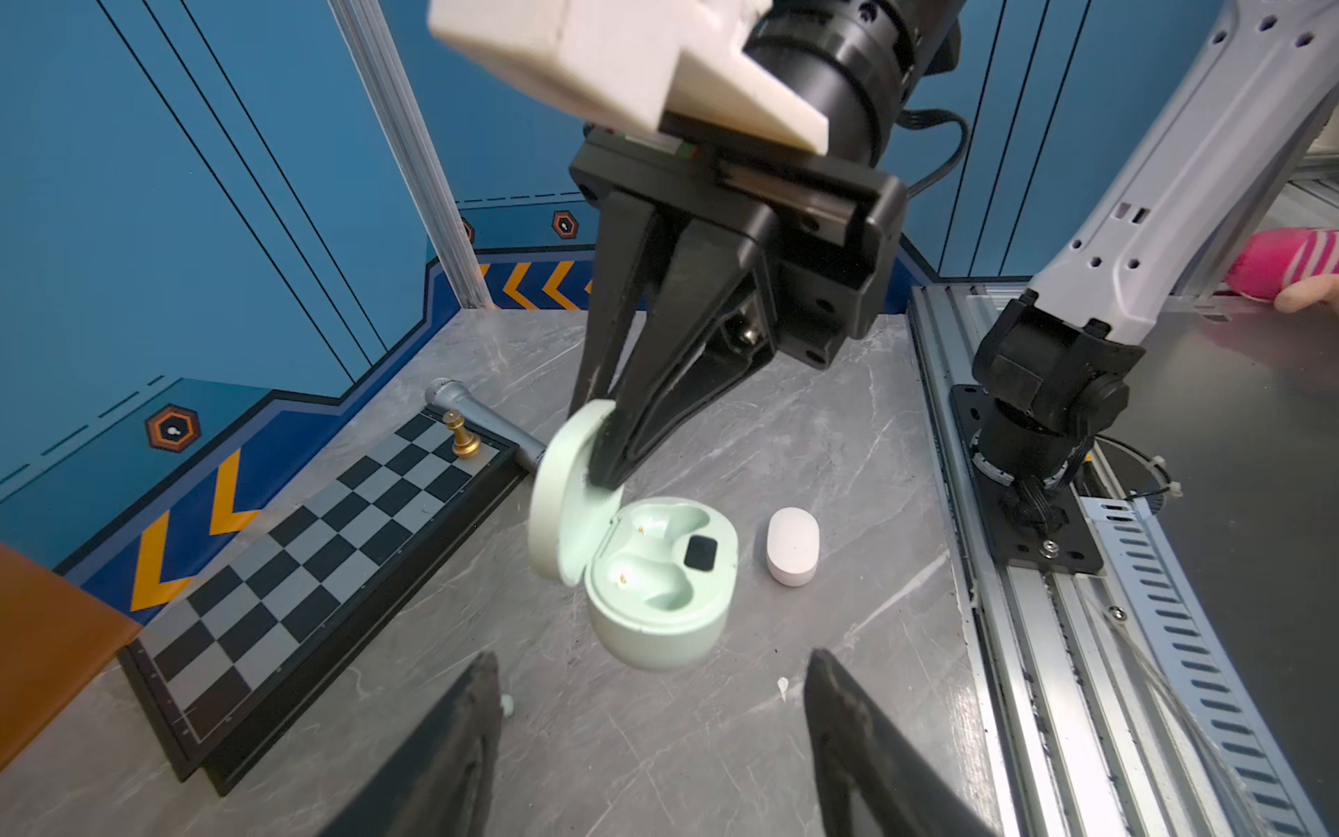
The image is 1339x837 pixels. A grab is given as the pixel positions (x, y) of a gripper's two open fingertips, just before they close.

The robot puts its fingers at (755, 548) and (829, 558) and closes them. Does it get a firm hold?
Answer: Yes

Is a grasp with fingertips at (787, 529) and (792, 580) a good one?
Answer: No

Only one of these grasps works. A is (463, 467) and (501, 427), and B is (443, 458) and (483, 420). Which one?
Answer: B

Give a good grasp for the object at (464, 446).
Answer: [[441, 437], [486, 440]]

